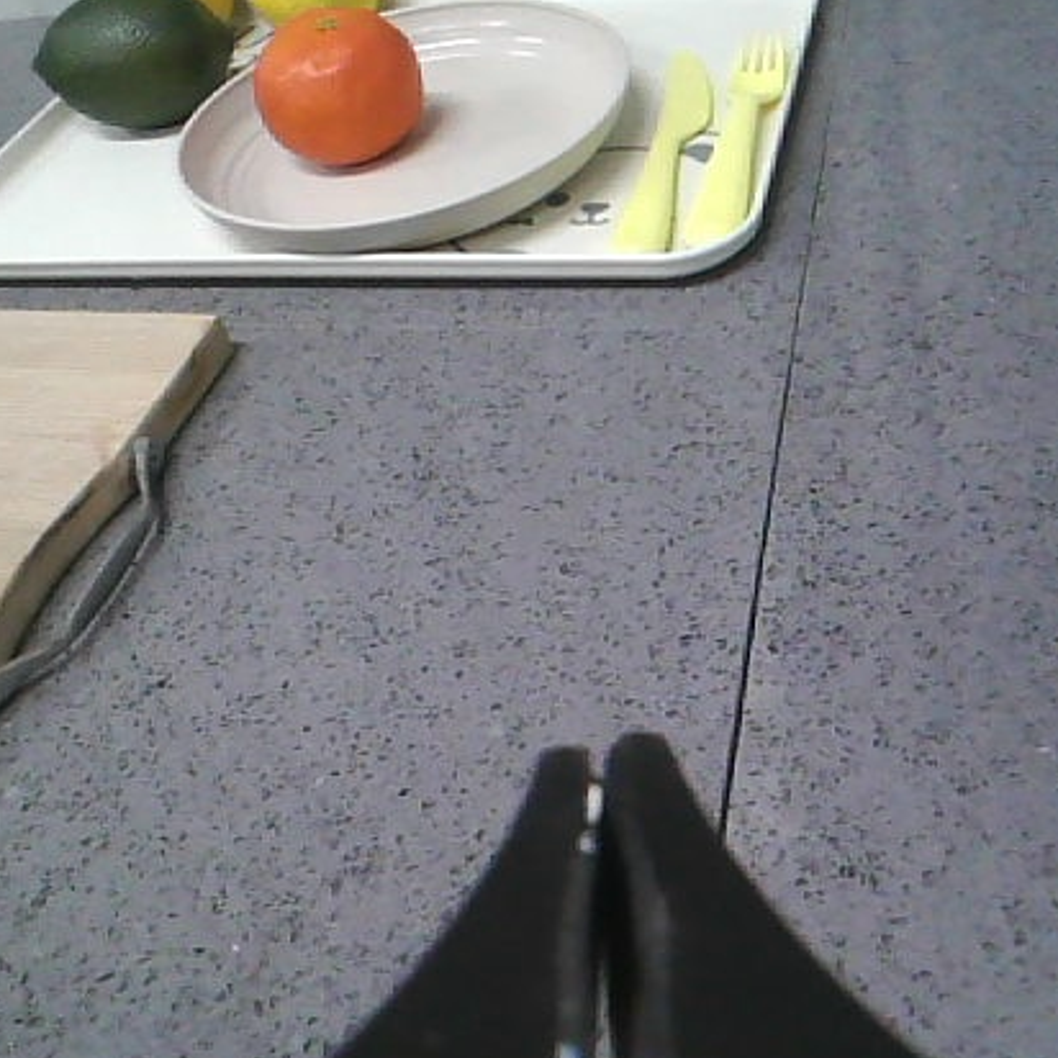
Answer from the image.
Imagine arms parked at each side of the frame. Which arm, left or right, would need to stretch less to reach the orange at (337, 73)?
Left.
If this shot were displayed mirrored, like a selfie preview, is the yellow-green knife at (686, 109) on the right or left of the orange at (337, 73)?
Left.
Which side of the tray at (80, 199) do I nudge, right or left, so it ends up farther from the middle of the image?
Right.
